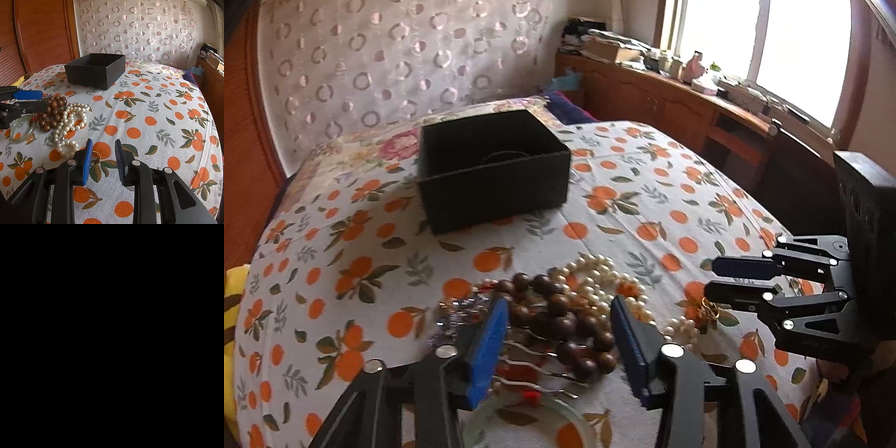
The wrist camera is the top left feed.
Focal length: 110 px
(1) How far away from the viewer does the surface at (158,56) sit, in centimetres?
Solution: 170.9
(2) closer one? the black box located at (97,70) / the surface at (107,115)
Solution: surface at (107,115)
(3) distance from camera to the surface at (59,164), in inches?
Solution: 4.6
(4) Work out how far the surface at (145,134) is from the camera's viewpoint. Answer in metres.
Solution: 0.152
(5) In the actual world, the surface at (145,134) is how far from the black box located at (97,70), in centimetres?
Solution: 15.8
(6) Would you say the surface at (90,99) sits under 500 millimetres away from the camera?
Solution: yes
